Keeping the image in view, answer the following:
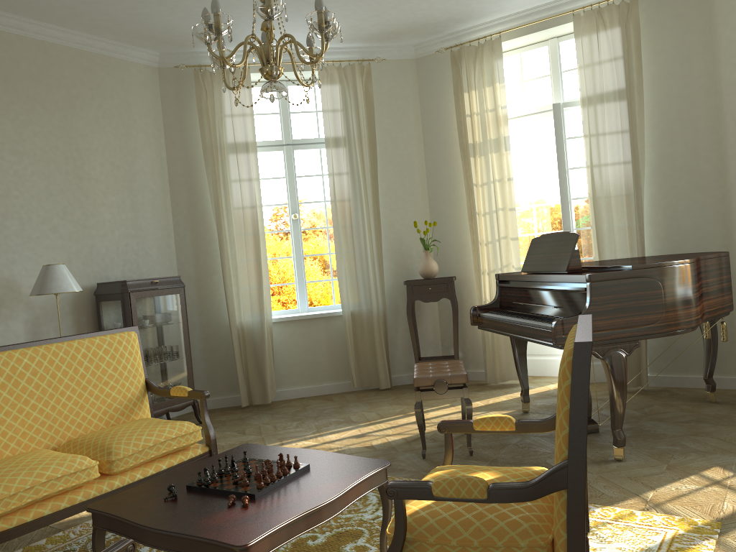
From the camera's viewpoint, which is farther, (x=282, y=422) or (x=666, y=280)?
(x=282, y=422)

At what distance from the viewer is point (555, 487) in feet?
5.62

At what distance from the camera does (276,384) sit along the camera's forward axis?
6.64 meters

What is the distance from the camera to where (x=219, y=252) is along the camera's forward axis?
6532 millimetres

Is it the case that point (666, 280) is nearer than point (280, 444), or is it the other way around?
point (666, 280)

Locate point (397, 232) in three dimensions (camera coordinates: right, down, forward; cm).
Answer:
(31, -47, 686)

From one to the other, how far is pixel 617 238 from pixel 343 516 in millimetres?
3649

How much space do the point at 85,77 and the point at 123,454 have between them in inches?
157

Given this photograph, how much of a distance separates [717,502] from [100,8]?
18.1 feet

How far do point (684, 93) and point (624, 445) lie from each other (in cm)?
323

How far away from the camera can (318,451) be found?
2.95 metres

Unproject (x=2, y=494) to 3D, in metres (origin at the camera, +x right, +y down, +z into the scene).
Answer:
(-1.52, 0.91, 2.65)

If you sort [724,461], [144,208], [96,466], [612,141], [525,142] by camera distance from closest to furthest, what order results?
[96,466]
[724,461]
[612,141]
[144,208]
[525,142]

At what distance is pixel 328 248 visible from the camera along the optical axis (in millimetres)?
7042

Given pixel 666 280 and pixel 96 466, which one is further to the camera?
pixel 666 280

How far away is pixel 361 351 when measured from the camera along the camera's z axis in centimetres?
668

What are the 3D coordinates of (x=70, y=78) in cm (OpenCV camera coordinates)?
(-263, -175, 564)

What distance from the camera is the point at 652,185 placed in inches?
222

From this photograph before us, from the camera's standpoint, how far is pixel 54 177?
17.9 ft

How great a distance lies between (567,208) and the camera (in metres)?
6.07

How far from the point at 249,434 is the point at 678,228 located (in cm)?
408

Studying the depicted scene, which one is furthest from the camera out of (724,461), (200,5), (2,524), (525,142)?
(525,142)

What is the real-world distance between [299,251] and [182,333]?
5.55ft
